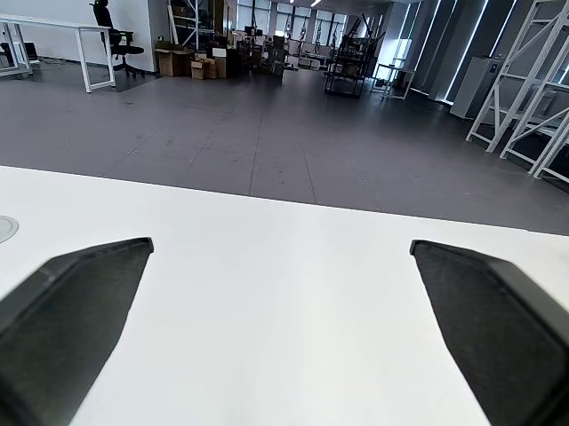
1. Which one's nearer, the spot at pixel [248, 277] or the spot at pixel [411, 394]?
The spot at pixel [411, 394], I think.
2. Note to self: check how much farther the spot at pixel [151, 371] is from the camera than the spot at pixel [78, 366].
Around 13.4 cm, I think.
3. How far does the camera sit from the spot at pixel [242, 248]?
Roughly 32.3 cm.
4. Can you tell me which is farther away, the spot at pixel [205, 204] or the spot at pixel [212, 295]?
The spot at pixel [205, 204] lies farther out.
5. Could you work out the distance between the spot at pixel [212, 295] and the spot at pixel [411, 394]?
18.7 cm or so.
